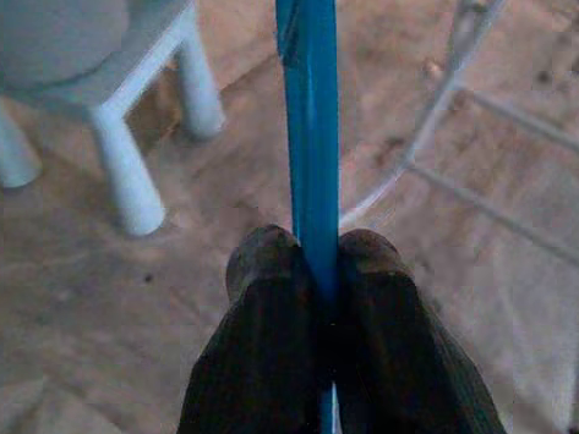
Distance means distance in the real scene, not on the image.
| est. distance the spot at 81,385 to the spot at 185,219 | 32.0 cm |
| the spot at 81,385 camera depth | 73.6 cm |
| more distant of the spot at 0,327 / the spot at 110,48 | The spot at 0,327 |
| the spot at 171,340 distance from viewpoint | 77.5 cm |
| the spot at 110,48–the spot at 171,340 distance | 44.3 cm |
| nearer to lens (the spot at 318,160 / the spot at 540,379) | The spot at 318,160 |
